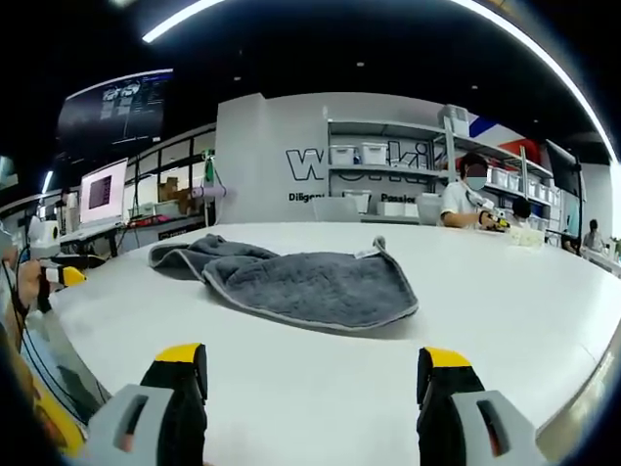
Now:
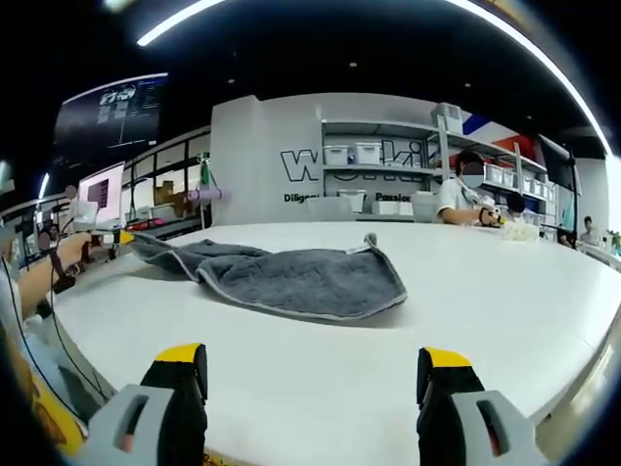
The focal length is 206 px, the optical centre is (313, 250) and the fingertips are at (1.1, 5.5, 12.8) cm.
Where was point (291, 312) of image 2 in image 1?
[298, 321]
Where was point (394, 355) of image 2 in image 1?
[403, 368]
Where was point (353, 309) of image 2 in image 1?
[363, 319]
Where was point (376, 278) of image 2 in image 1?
[386, 285]
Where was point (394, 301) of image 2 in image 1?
[406, 312]
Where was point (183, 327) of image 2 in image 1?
[184, 329]
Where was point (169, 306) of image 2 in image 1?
[172, 309]
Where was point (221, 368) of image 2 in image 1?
[222, 373]
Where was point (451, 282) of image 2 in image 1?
[460, 290]
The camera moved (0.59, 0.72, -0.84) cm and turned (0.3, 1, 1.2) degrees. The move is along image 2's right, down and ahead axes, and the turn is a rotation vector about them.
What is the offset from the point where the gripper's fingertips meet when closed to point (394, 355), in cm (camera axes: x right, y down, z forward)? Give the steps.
Same point in image 1: (403, 368)
Lens distortion: too large to triangulate
Estimated depth ≈ 14.5 cm
Right of the camera ≈ 6.7 cm
Down from the camera ≈ 8.8 cm
Offset = (right, down, depth) − fingertips = (6.7, 8.8, 14.5) − (1.1, 5.5, 12.8) = (5.6, 3.3, 1.7) cm
Between the fingers? no
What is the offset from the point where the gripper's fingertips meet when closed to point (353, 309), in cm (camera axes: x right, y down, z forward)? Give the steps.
Same point in image 1: (363, 319)
Lens distortion: small
Corrected for the turn = (363, 319) rotated by (-0.3, -1, -1.2) degrees = (361, 319)
Parallax in y = 319 − 309 = 10 px
Pixels from centre = 319 − 250 = 69 px
Depth = (focal length × move down − pixels from centre × move ahead) ÷ parallax = (206 × 0.72 − 69 × (-0.84)) ÷ 10 = (148.32 − (-57.96)) ÷ 10 = 206.28 ÷ 10 = 20.6 cm
Right of the camera ≈ 4.2 cm
Down from the camera ≈ 6.2 cm
Offset = (right, down, depth) − fingertips = (4.2, 6.2, 20.6) − (1.1, 5.5, 12.8) = (3.1, 0.7, 7.8) cm
Between the fingers? no
